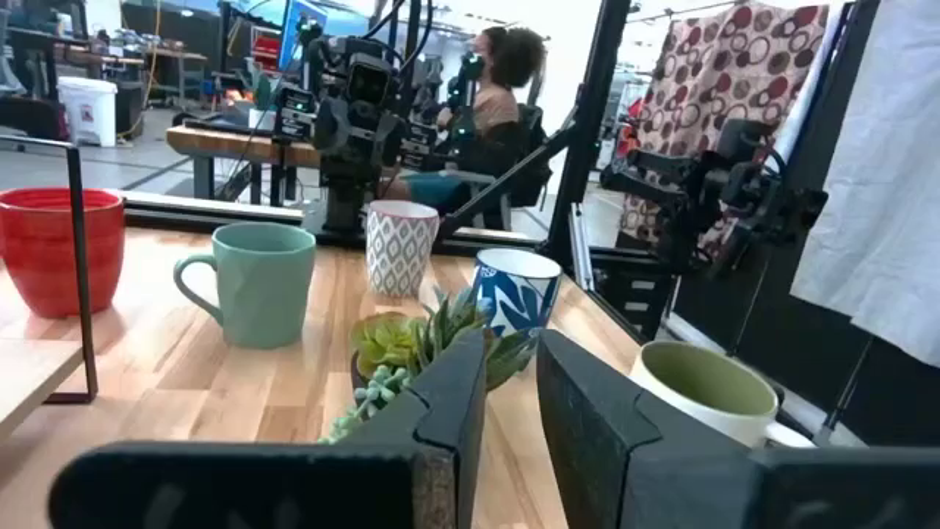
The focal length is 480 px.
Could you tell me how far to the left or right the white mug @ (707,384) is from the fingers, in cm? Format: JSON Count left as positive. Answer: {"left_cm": -17.4}
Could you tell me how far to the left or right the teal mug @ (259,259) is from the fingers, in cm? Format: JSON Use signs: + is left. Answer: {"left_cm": 19.1}
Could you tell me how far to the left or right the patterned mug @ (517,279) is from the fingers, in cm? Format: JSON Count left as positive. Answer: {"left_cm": -2.8}
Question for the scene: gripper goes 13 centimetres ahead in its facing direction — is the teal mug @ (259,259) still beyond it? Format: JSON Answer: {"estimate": true}
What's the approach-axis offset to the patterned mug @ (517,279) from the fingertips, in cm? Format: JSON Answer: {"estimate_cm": 29.7}
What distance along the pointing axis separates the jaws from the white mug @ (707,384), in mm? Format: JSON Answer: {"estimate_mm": 225}
